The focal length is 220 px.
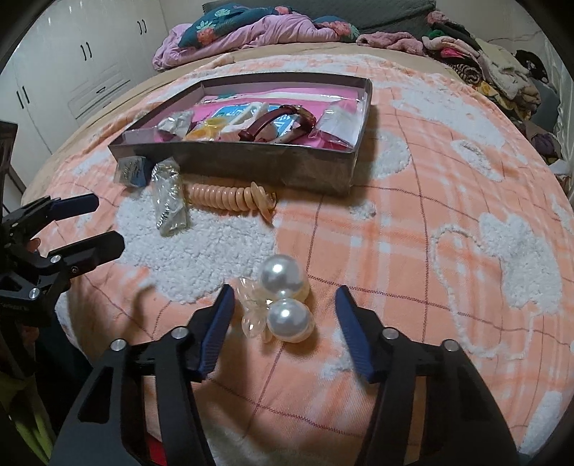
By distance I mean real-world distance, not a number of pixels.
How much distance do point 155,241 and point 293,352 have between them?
0.14 metres

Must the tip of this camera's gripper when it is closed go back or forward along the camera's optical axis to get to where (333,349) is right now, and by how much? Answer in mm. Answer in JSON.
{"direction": "back", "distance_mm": 28}

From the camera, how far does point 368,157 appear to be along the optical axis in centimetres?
17.9

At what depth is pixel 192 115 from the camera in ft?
0.81

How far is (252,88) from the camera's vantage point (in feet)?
1.02

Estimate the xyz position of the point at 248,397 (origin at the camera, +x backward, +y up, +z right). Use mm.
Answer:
(-91, -85, -19)

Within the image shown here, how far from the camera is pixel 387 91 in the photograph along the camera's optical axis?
0.984 ft

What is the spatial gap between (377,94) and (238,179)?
0.954 feet

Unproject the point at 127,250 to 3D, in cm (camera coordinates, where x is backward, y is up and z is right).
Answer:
(-15.5, -1.3, -13.6)

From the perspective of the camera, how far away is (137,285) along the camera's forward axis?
13.4 cm

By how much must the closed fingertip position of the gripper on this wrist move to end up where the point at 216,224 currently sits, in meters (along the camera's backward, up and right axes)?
(-0.033, 0.045, -0.053)

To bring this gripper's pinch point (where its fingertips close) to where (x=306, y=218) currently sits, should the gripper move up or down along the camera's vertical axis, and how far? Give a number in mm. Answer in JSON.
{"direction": "up", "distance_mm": 48}

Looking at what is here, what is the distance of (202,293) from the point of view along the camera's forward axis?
130 millimetres

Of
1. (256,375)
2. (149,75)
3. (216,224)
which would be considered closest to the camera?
(256,375)

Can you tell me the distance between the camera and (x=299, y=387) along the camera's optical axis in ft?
0.30

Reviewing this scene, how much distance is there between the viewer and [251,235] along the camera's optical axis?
152 mm

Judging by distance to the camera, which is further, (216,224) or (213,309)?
(216,224)

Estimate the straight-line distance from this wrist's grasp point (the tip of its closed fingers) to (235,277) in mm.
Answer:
34

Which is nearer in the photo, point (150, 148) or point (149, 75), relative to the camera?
point (150, 148)

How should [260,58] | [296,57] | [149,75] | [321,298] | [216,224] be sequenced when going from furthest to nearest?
[149,75] > [260,58] > [296,57] > [216,224] > [321,298]

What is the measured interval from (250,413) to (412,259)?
0.13m

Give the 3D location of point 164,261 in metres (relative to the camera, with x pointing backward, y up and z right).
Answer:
(-0.146, -0.019, -0.090)

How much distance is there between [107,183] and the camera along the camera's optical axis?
0.720 feet

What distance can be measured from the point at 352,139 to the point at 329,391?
0.20m

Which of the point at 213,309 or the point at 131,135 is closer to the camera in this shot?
the point at 213,309

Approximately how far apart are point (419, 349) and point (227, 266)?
0.393ft

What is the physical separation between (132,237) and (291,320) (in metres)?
0.16
